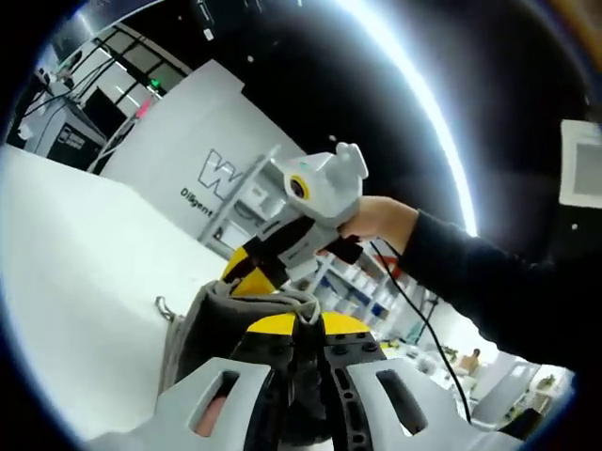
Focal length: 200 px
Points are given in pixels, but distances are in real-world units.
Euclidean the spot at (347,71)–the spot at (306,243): 2.64 metres
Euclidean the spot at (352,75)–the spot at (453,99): 1.27 metres
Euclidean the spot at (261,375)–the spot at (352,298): 4.29 metres
